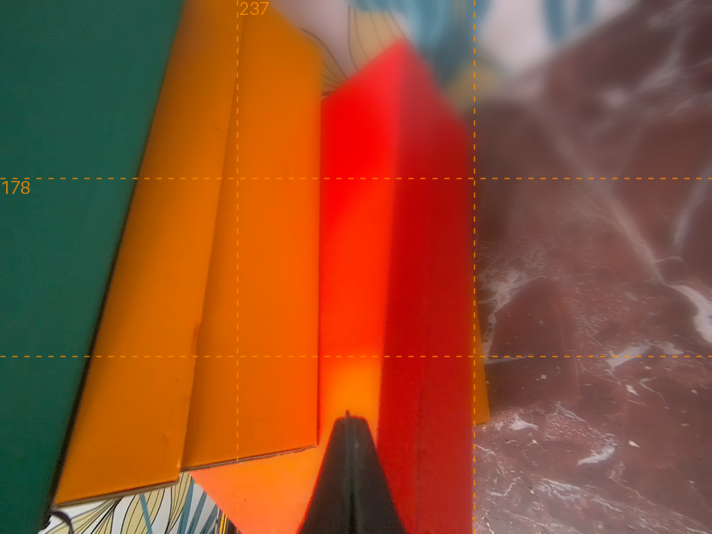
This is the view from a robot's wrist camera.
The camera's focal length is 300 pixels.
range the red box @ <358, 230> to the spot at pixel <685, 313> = 284 mm
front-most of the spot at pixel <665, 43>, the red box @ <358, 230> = the red box @ <358, 230>
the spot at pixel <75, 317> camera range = 110 mm
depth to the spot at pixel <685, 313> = 257 mm
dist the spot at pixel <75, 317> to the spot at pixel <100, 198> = 46 mm
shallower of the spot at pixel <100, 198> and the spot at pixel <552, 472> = the spot at pixel <100, 198>
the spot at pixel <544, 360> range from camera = 317 mm
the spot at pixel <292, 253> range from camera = 198 mm
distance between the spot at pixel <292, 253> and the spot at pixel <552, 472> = 311 mm
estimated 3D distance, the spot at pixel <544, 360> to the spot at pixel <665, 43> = 323 mm
